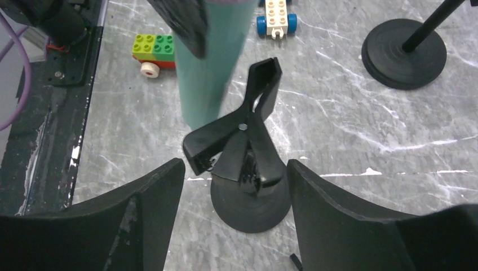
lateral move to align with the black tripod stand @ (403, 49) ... 23.8 centimeters right.
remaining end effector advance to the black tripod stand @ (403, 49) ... 24.0 centimeters.
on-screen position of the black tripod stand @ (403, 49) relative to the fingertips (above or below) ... Above.
